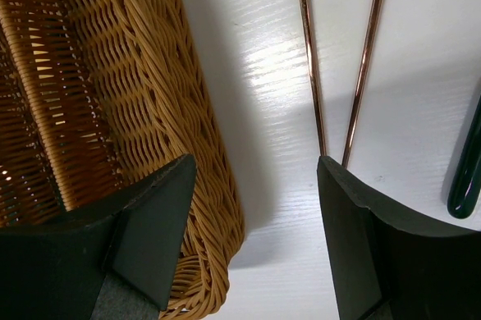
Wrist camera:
Need the left-right offset of the green handle near [476, 148] wrt the fingertips.

126 millimetres right

Forward distance along the gripper's axis, fingertips to the green handle near [476, 148]?

about 25 millimetres

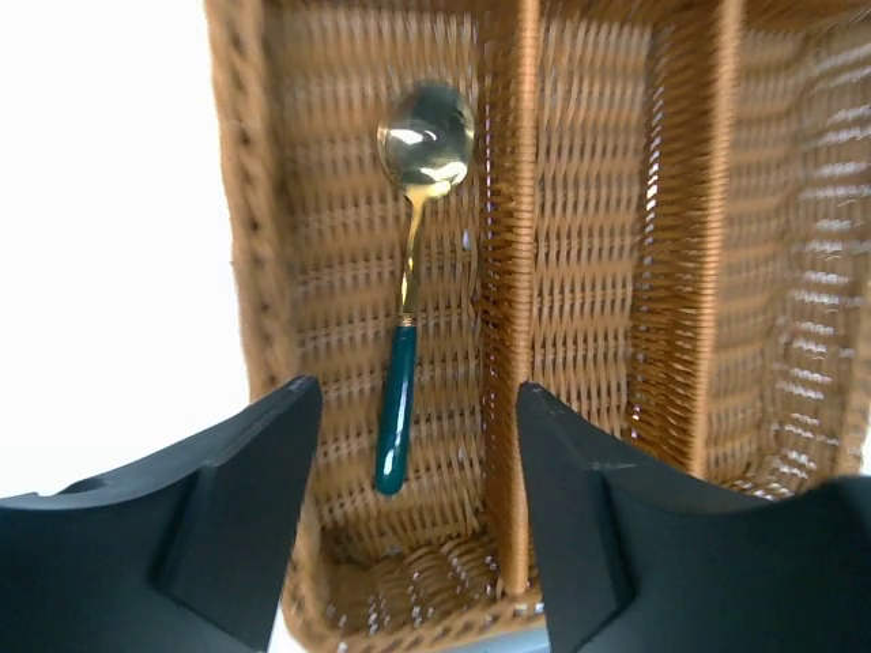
Need the left-right offset of the dark green handle near [396, 408] wrt the fingertips.

12 millimetres left

Forward distance along the gripper's axis, fingertips to the dark green handle near [396, 408]?

about 47 millimetres

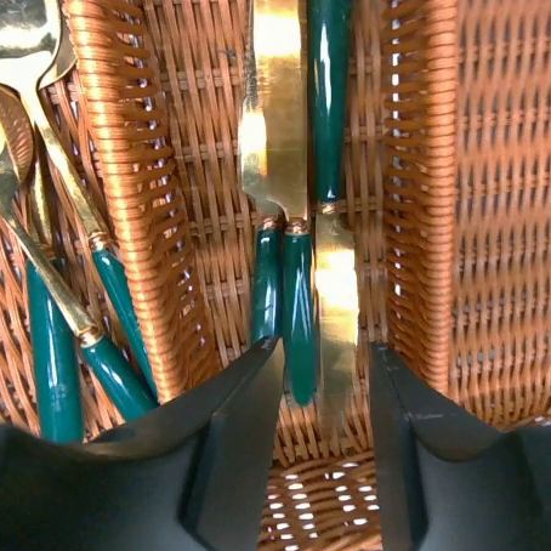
Need the left-right offset of the woven divider near [136, 183] wrt the fingertips.

48 millimetres left

Forward distance along the gripper's axis, fingertips to the woven divider near [136, 183]?

about 19 millimetres

